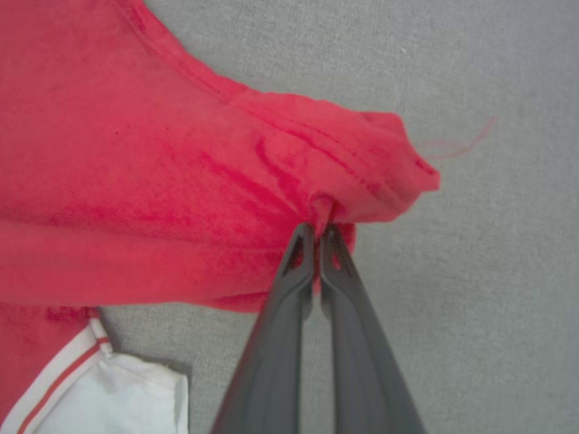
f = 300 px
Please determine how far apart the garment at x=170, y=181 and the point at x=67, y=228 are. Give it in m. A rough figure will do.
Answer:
0.06 meters
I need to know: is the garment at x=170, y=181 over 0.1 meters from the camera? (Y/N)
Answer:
Y
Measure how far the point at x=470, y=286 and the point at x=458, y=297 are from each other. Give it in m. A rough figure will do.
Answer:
0.01 meters
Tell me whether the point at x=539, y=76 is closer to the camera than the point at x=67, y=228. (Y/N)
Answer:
N
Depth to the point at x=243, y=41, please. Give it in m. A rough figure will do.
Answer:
0.19 meters
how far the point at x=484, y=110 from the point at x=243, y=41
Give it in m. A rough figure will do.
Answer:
0.17 meters
